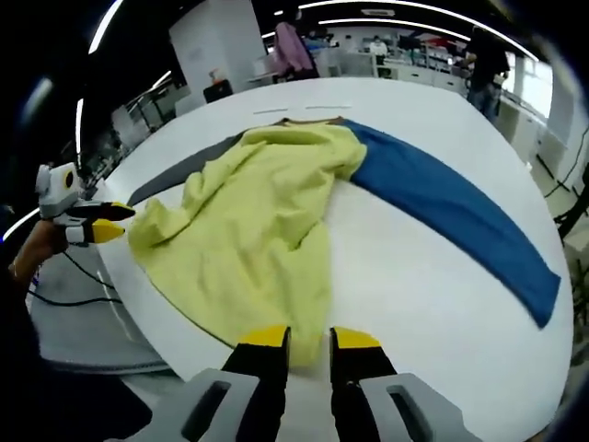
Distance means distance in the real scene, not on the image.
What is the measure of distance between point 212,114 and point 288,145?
0.67 m

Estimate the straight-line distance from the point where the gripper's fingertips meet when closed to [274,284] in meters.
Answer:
0.05

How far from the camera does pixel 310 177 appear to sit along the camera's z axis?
0.676 ft

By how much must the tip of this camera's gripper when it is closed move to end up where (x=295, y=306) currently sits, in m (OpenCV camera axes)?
(-0.018, -0.003, 0.011)

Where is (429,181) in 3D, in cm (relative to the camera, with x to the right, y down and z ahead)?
(14.9, -6.5, 19.3)

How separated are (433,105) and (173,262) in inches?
25.58

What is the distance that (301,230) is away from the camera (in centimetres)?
18.2

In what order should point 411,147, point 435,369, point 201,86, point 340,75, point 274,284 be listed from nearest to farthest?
point 435,369
point 274,284
point 411,147
point 340,75
point 201,86

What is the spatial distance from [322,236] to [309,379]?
12.1 cm

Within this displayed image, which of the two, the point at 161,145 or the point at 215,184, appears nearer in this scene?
the point at 215,184

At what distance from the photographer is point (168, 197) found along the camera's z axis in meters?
0.31

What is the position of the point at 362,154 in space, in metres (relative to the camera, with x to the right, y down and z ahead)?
(0.073, -0.104, 0.225)

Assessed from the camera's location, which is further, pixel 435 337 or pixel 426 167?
pixel 426 167

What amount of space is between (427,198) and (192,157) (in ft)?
1.57

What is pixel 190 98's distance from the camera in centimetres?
135.4

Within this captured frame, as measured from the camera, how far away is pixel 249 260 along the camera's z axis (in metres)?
0.18

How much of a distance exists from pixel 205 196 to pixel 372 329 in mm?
261

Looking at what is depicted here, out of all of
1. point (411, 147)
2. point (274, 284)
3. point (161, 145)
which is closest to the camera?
point (274, 284)

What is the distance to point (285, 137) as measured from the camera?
0.30m

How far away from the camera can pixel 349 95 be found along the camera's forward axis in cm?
44.3

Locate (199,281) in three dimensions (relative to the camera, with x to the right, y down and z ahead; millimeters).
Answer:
(-110, 47, 179)

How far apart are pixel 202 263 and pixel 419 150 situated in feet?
1.05

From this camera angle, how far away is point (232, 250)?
0.19 metres

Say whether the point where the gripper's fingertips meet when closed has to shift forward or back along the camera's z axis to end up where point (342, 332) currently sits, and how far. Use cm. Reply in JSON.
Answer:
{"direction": "back", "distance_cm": 3.4}

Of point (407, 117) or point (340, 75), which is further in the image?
point (340, 75)

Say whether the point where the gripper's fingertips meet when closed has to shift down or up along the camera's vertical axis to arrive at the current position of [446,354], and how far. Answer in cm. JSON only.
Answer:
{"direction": "down", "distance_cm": 3.5}

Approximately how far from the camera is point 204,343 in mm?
141
